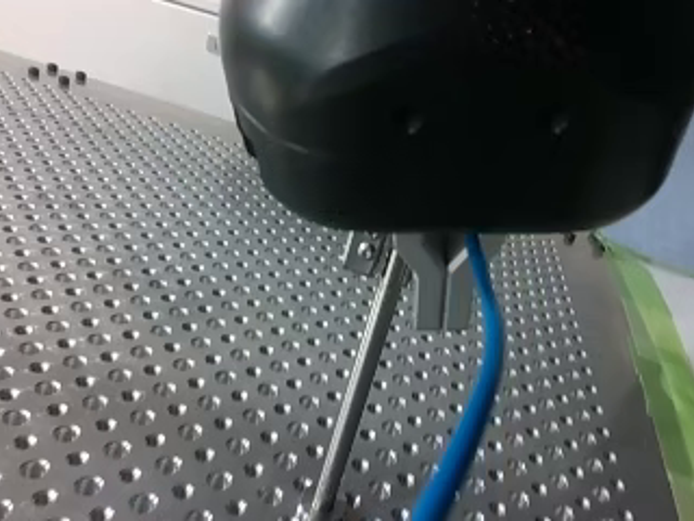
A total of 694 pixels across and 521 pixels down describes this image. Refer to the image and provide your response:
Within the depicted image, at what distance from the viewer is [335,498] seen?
242 mm

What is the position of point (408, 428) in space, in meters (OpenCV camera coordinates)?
(0.029, 0.078, 0.303)

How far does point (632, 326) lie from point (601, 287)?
0.062 m

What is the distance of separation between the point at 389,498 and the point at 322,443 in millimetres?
38

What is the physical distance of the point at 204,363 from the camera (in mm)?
312

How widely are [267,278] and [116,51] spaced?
89.3cm

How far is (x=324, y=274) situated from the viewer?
422 mm

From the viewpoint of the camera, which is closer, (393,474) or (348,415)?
(348,415)

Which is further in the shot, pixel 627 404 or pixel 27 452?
pixel 627 404

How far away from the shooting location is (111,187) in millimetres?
465

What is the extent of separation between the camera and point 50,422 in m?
0.258

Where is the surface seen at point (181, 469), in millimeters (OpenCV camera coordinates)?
(-62, 79, 251)

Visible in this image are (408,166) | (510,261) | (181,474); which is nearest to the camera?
(408,166)

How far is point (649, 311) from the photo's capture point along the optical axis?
0.500m

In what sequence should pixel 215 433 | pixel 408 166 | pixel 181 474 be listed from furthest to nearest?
pixel 215 433 > pixel 181 474 > pixel 408 166

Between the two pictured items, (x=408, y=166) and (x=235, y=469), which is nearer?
(x=408, y=166)

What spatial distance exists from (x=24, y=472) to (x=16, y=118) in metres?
0.382

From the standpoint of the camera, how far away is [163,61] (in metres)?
1.137

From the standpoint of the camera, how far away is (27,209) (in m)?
0.406

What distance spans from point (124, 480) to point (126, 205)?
24.2 cm

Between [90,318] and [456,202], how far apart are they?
0.907 feet

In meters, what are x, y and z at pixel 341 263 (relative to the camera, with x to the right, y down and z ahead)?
(-0.004, 0.002, 0.444)

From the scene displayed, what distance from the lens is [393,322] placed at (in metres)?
0.390
